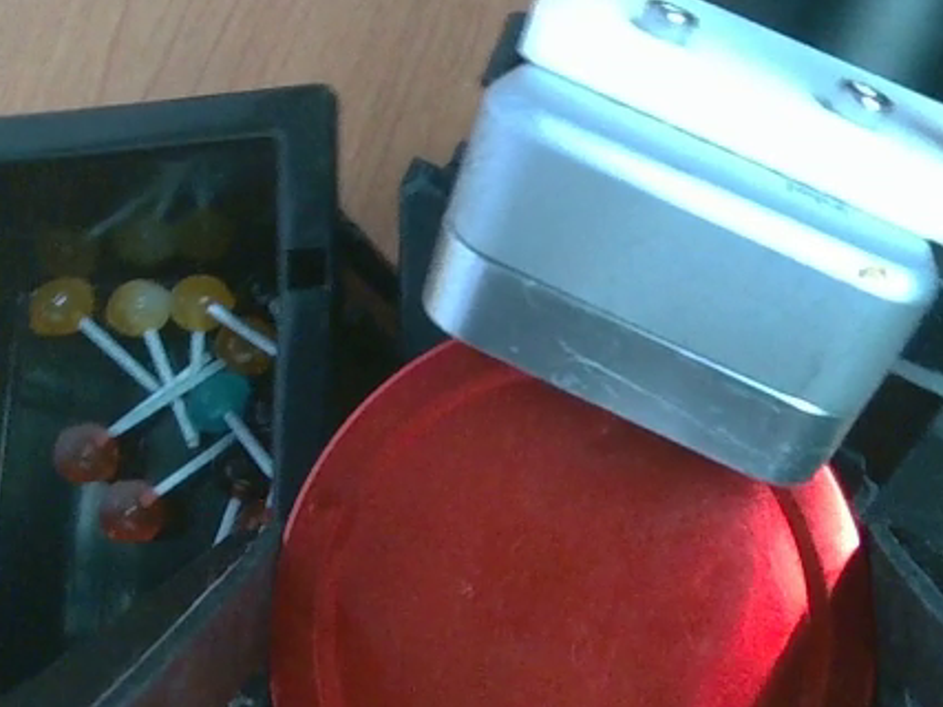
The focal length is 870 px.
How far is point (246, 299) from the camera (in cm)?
21.6
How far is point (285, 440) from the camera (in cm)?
13.7
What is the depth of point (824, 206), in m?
0.07
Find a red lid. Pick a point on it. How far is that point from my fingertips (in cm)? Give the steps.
Where the fingertips would meet: pixel (574, 585), depth ≈ 9.5 cm
Red lid: pixel (539, 602), depth ≈ 8.7 cm
Forward = object depth − fingertip depth = 8.7 − 9.5 = -0.8 cm
Right of the fingertips ≈ -0.4 cm
Down from the fingertips ≈ -0.1 cm
Distance = √(forward² + right² + down²) = √((-0.8)² + (-0.4)² + (-0.1)²) = 0.9 cm
